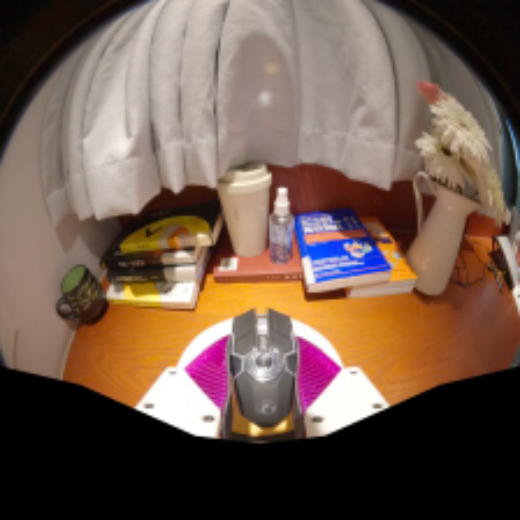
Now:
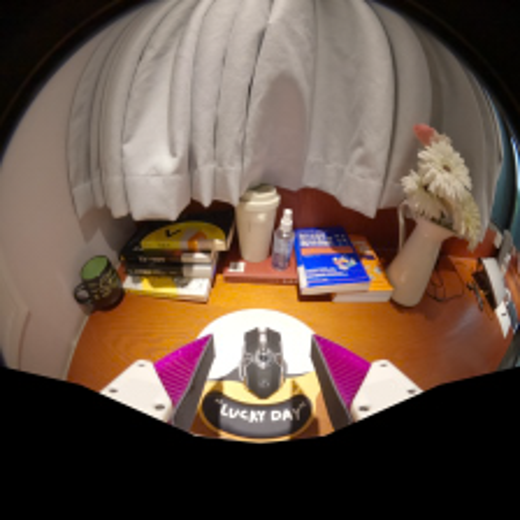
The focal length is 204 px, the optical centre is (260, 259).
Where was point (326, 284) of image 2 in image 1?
[338, 277]
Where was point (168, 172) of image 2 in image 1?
[123, 157]
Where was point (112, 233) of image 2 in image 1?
[95, 239]
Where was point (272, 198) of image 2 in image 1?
[261, 176]
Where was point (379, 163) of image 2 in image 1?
[387, 122]
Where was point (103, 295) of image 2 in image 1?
[83, 308]
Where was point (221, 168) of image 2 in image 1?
[190, 143]
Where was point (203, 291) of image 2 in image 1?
[188, 296]
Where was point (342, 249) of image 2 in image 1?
[353, 233]
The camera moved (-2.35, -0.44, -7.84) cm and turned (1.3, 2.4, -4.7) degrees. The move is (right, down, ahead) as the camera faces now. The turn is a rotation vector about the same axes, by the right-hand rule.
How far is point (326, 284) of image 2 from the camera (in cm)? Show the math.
Same point in image 1: (338, 277)
Lens distortion: small
Without the rotation = (338, 277) rotated by (-1.3, -2.4, 4.7) degrees = (327, 287)
Shift in y = 287 - 284 = 3 px, too small to triangulate
Depth by eye ≈ 37.9 cm
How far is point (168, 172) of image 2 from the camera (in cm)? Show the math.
Same point in image 1: (123, 157)
Lens distortion: too large to triangulate
Depth by eye ≈ 24.0 cm
